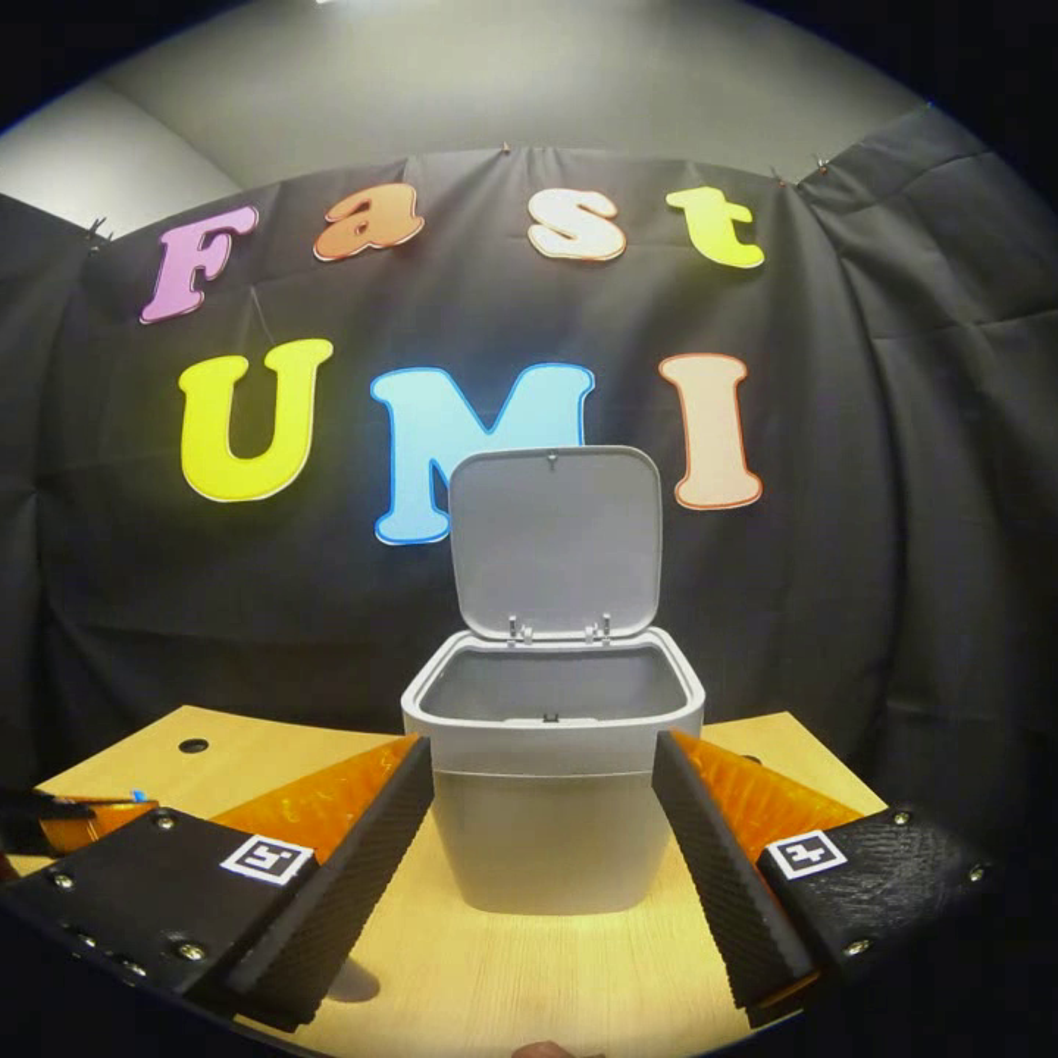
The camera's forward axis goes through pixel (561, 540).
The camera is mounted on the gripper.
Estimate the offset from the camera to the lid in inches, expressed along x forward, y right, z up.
(16.9, 0.1, 1.3)
